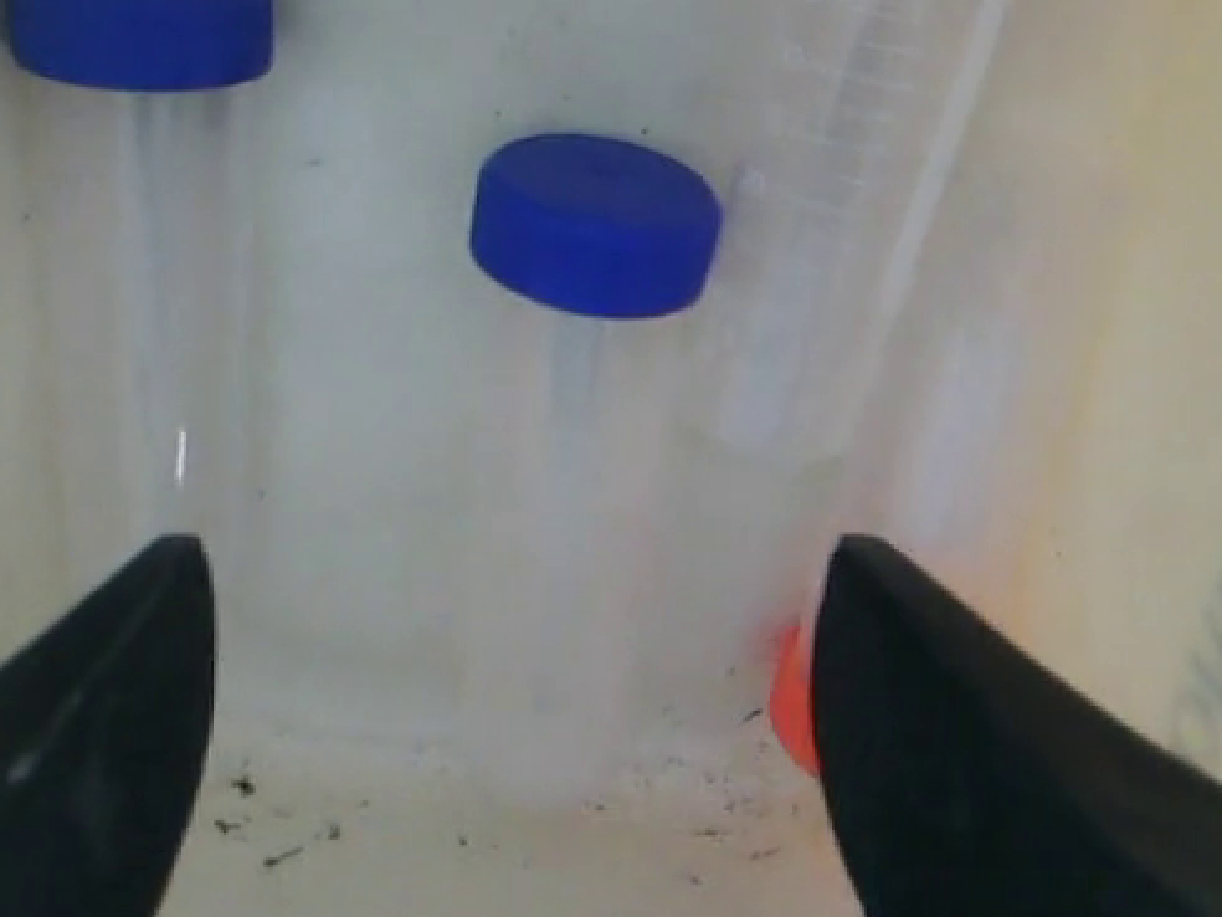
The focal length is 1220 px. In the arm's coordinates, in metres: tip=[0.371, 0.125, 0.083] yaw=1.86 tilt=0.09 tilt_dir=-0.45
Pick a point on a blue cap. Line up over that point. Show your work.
Blue cap: at (594, 227)
Going straight down, the gripper lands at: (550, 292)
Error right in the image ≈ 0.007 m
Error up in the image ≈ 0.022 m
Image right, in the arm's axes = (cos(yaw), sin(yaw)) = (cos(1.86), sin(1.86)) = (-0.285, 0.958)
Image up, in the arm's axes = (-sin(yaw), cos(yaw)) = (-0.958, -0.285)
Move = error right × image right + error up × image up = 0.007 × (-0.285, 0.958) + 0.022 × (-0.958, -0.285) = (-0.023, 0.000) m
Target = tip + move = (0.371, 0.125) + (-0.023, 0.000) = (0.348, 0.125) m
Length of the move = √((-0.023)² + 0.000²) = 0.023 m
Lined up before moving (within 0.02 m)? 0.023 ≥ 0.02, so no
